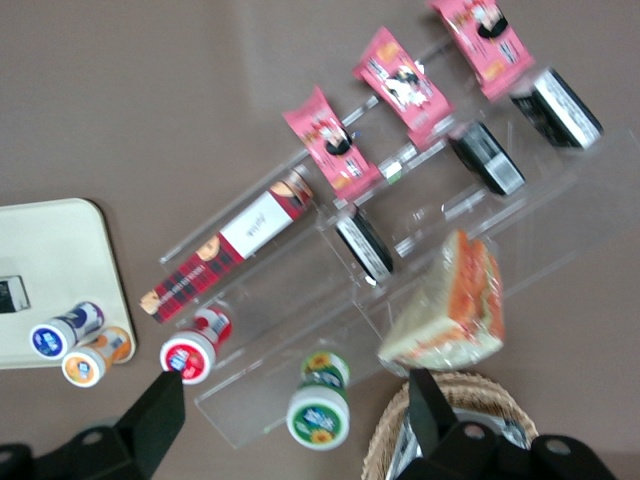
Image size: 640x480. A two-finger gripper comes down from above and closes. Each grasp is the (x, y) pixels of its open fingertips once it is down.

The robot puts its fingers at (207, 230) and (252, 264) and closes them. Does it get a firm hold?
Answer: Yes

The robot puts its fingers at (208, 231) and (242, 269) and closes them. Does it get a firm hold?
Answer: Yes

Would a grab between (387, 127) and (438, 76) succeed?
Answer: Yes

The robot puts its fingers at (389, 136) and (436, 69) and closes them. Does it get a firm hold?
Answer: Yes

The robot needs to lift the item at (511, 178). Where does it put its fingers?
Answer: [[434, 156], [488, 108]]

